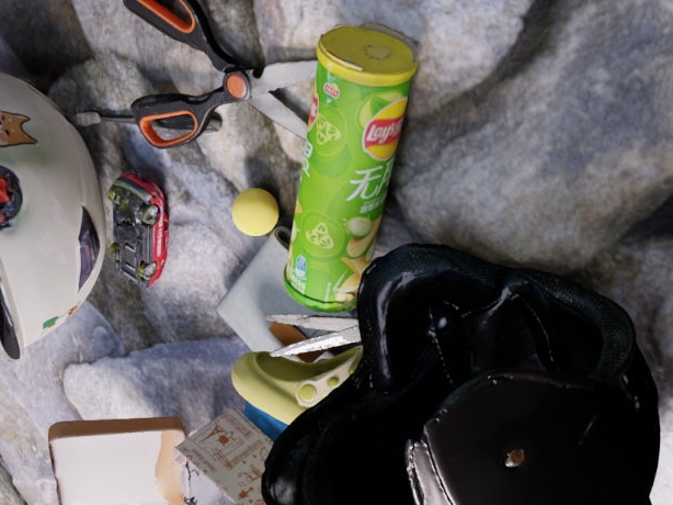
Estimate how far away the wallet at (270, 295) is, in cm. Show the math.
Edges: (270, 232), (338, 330)
True size across the view ~ 10.8 cm
Size in the image = sqrt((338 - 270)**2 + (330 - 232)**2) = 119 px
Focal length ~ 1010 px
Distance from the camera = focal length * true size / size in the image = 1010 * 10.8 / 119 = 91.7 cm
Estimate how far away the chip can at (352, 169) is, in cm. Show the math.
Edges: (372, 25), (330, 313)
True size across the view ~ 22.1 cm
Size in the image = sqrt((372 - 330)**2 + (313 - 25)**2) = 291 px
Distance from the camera = focal length * true size / size in the image = 1010 * 22.1 / 291 = 76.7 cm
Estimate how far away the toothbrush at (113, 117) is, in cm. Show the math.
Edges: (72, 119), (223, 123)
True size across the view ~ 13.6 cm
Size in the image = sqrt((223 - 72)**2 + (123 - 119)**2) = 151 px
Distance from the camera = focal length * true size / size in the image = 1010 * 13.6 / 151 = 91.0 cm
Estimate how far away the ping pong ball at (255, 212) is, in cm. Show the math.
Edges: (255, 187), (255, 237)
True size across the view ~ 4.2 cm
Size in the image = 237 - 187 = 50 px
Distance from the camera = focal length * true size / size in the image = 1010 * 4.2 / 50 = 84.8 cm
